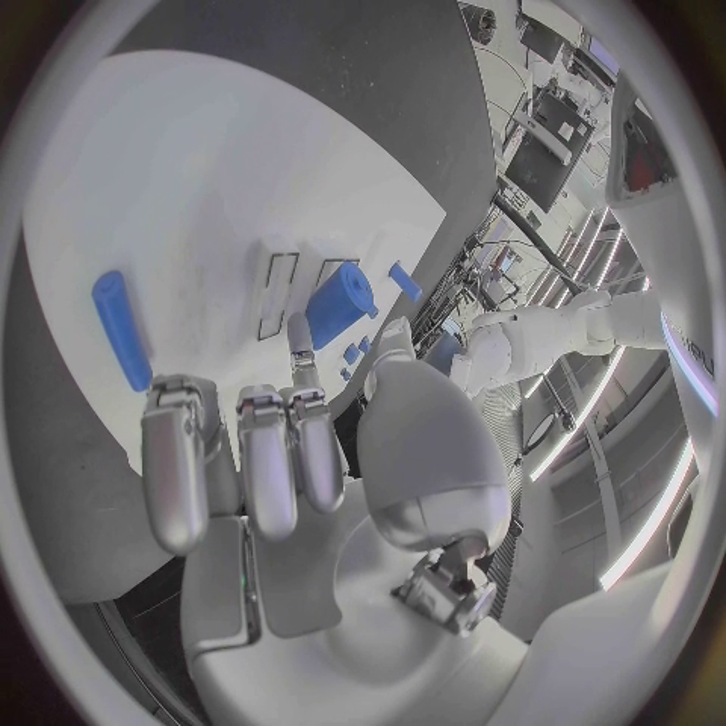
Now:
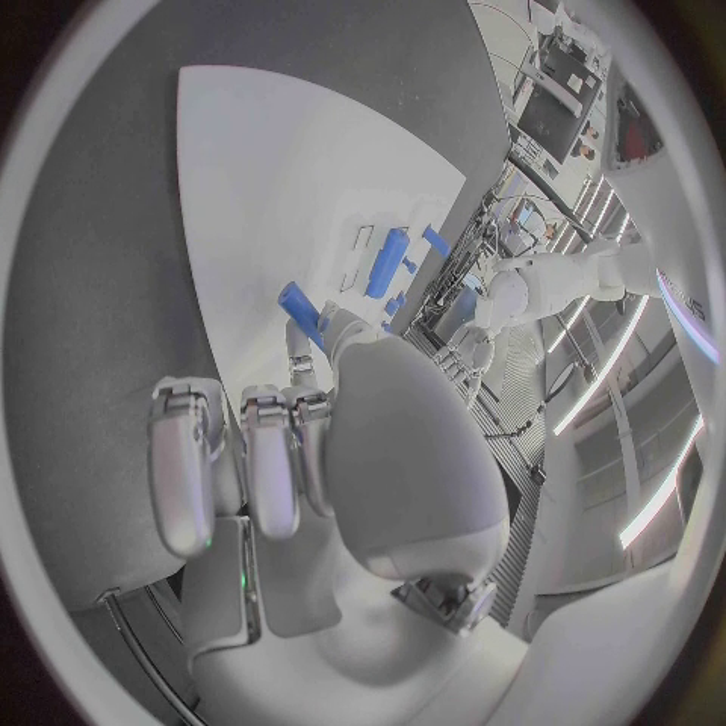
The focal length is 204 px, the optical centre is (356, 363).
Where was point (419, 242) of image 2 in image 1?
[384, 283]
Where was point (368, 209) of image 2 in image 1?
[296, 233]
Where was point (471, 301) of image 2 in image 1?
[449, 348]
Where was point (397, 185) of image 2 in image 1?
[342, 204]
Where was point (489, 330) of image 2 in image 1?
[463, 386]
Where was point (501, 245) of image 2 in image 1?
[482, 293]
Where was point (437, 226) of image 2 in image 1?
[410, 267]
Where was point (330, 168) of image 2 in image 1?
[220, 172]
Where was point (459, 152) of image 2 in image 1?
[436, 179]
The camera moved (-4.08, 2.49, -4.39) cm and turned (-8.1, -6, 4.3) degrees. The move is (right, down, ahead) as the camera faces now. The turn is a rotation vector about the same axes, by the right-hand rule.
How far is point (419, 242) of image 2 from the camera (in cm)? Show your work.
Match in image 1: (384, 283)
Lens distortion: too large to triangulate
Estimated depth ≈ 28.2 cm
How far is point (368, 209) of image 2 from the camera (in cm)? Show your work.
Match in image 1: (296, 233)
Lens distortion: too large to triangulate
Estimated depth ≈ 15.1 cm
